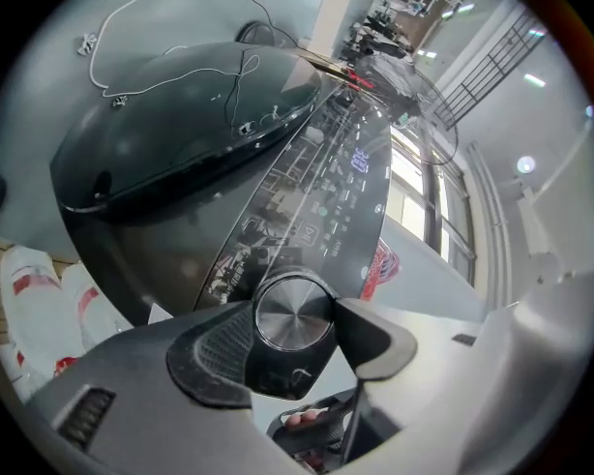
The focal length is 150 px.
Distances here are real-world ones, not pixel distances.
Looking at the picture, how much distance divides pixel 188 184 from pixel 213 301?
90mm

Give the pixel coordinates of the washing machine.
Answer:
(169, 153)

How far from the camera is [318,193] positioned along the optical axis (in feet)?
0.427

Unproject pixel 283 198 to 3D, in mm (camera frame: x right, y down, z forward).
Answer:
(-11, -33, 120)

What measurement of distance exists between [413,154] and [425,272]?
2.507m

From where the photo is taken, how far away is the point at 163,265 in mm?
89

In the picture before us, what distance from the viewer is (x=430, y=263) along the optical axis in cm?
120.7

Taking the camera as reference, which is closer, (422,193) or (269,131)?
(269,131)

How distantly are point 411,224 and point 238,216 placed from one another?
7.640 feet

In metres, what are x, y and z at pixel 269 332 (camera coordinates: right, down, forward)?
(-0.020, 0.069, 0.095)

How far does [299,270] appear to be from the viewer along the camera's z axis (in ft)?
0.350

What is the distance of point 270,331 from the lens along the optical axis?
0.092 metres

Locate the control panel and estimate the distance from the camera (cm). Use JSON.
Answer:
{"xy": [331, 197], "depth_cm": 13.3}

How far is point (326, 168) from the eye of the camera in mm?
139

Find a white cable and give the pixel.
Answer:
(179, 77)

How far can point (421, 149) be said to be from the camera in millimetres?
2349

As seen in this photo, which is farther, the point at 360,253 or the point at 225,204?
the point at 360,253

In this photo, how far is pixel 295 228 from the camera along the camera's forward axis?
0.390ft

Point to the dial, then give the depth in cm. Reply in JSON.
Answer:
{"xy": [293, 314], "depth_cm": 9.4}

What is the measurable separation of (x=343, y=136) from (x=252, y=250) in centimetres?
17.6

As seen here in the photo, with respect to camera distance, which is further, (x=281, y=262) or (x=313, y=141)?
(x=313, y=141)
